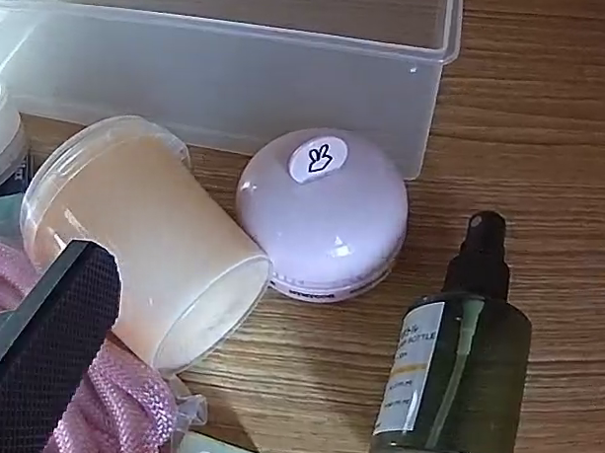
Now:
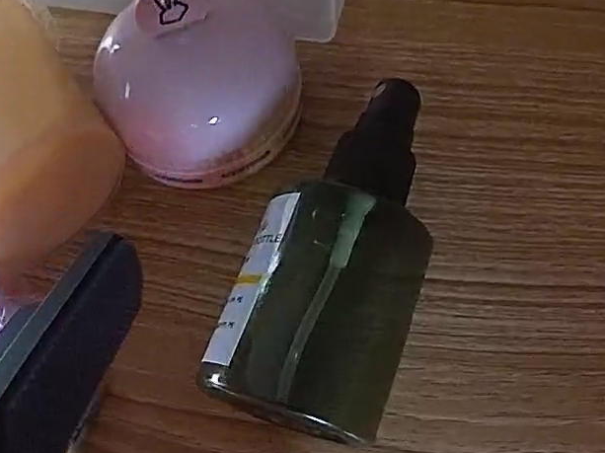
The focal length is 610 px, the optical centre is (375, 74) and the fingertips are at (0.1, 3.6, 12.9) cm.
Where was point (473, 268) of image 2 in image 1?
[548, 351]
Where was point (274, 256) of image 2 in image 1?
[431, 349]
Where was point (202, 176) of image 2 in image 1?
[335, 292]
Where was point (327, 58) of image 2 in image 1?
[415, 193]
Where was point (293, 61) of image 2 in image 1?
[406, 200]
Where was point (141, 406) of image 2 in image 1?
out of view
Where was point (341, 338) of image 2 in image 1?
[468, 411]
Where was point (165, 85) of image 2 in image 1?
[308, 222]
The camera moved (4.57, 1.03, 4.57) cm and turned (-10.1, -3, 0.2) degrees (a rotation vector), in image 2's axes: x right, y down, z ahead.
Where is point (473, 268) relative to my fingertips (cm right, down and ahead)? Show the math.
Same point in image 1: (548, 351)
Lens distortion: too large to triangulate
Depth ≈ 15.6 cm
Right of the camera ≈ 2.6 cm
Down from the camera ≈ 5.2 cm
Offset = (right, down, depth) − fingertips = (2.6, 5.2, 15.6) − (0.1, 3.6, 12.9) = (2.5, 1.6, 2.7) cm
Between the fingers? no
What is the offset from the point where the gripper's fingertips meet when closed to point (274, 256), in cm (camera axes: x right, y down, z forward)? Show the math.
Same point in image 1: (431, 349)
Lens distortion: noticeable, but triangulation still works here
Without the rotation = (431, 349) rotated by (10.1, 3, -0.2) degrees = (460, 229)
Disparity in x = 460 − 274 = 186 px
Pixels from centre = 460 − 375 = 85 px
Depth = (focal length × move right − pixels from centre × move ahead) ÷ disparity = (610 × 4.57 − 85 × 4.57) ÷ 186 = (2787.7 − 388.45) ÷ 186 = 2399.25 ÷ 186 = 12.9 cm
Right of the camera ≈ -2.2 cm
Down from the camera ≈ 4.0 cm
Offset = (right, down, depth) − fingertips = (-2.2, 4.0, 12.9) − (0.1, 3.6, 12.9) = (-2.3, 0.4, 0.0) cm
Between the fingers? maybe
